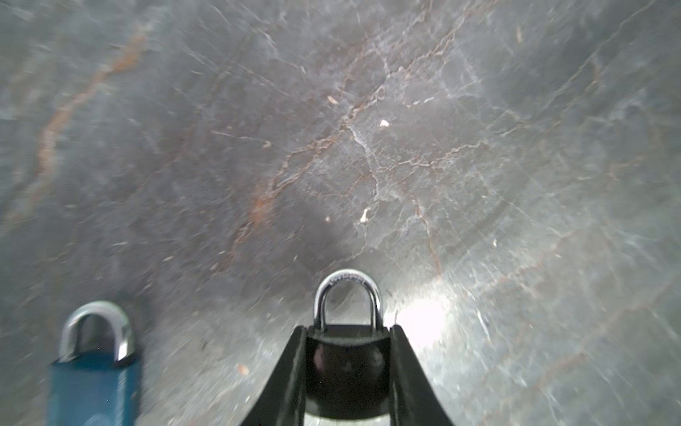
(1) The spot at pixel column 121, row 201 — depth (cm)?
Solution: 12.5cm
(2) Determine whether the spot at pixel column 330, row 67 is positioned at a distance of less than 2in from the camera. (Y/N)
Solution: N
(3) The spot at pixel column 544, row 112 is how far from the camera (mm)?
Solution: 130mm
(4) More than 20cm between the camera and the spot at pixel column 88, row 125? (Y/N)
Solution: N
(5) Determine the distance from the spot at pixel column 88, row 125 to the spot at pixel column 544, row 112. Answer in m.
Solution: 0.244m
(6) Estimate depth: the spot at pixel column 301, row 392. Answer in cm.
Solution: 7.7cm
